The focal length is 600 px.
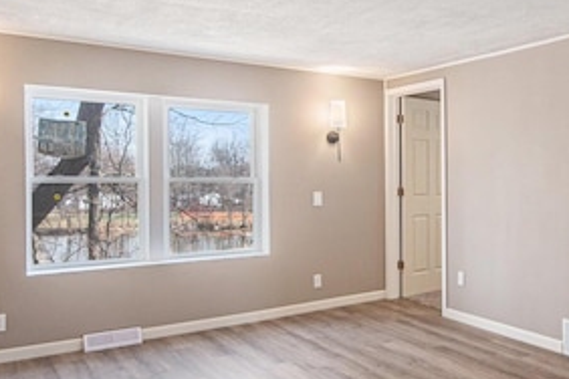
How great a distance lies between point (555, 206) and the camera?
424cm

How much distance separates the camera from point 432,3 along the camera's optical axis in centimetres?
348

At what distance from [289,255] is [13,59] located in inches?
107

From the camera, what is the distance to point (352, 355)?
4538mm

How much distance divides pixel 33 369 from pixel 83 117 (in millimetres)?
1921

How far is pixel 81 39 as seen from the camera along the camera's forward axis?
16.6 ft

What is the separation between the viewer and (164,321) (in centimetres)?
544

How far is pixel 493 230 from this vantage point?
492 centimetres

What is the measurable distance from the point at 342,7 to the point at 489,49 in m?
1.68

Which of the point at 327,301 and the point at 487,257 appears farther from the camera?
the point at 327,301

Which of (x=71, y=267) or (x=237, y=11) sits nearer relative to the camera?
(x=237, y=11)

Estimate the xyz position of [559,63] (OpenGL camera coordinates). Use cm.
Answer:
(208, 96, -417)

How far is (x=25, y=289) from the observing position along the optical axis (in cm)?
501

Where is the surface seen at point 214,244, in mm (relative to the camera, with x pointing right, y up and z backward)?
(-569, -499, -5748)

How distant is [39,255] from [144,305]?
864 millimetres

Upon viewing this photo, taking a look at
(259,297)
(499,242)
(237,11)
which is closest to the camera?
(237,11)

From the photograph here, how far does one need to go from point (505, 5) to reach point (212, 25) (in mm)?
2009

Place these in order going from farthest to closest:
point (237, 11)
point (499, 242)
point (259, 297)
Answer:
point (259, 297) > point (499, 242) > point (237, 11)

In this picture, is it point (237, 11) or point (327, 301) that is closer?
point (237, 11)

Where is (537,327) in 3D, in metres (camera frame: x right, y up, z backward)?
(2.00, -1.11, -4.45)

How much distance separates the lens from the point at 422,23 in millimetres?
3953

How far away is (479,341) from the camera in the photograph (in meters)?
4.67

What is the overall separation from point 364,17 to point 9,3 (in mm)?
2133
